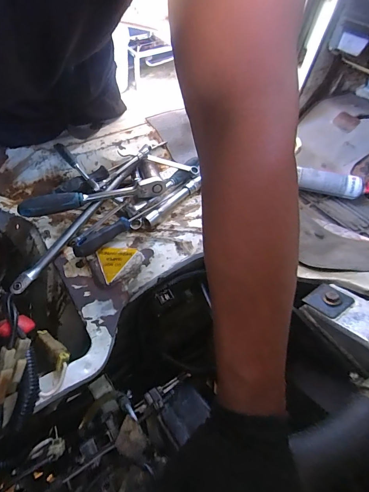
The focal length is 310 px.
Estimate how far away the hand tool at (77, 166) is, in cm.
57.0
